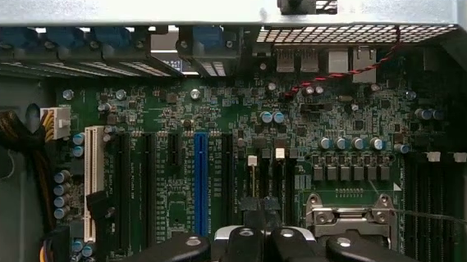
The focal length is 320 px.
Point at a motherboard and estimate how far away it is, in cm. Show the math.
Position in the image: (189, 154)
Endpoints: (58, 169), (461, 162)
Size in the image = sqrt((461 - 58)**2 + (169 - 162)**2) = 403 px
Real size ~ 32.1 cm
Distance = focal length * real size / size in the image = 320 * 32.1 / 403 = 25.5 cm
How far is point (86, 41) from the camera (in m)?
0.146
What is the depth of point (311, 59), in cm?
24.2
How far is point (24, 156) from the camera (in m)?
0.224
